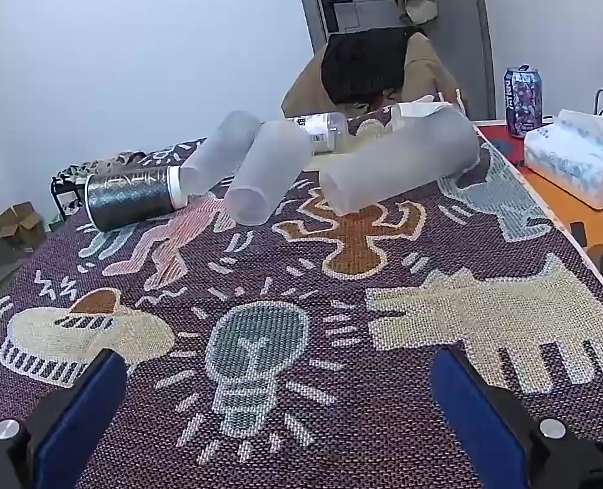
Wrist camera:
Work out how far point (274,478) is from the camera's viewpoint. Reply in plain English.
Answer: Approximately 18.8 centimetres.
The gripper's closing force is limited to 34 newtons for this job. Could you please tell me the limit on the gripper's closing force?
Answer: 34 newtons
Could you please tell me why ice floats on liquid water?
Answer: Ice floats because it is less dense than liquid water.
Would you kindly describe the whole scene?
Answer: A table is covered with a dark woven cloth decorated with cartoon-like figures, and frosted cylinders and a dark patterned cylinder lie towards its far side. A drink can and a tissue box stand on the right, while a chair draped with clothing is in front of a grey door in the background. Two dark gripper fingers with blue parts reach in from the lower corners.
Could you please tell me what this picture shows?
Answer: It shows a robot gripper's view of a table covered with a dark patterned cloth, with several frosted cylinders and other items lying on it.
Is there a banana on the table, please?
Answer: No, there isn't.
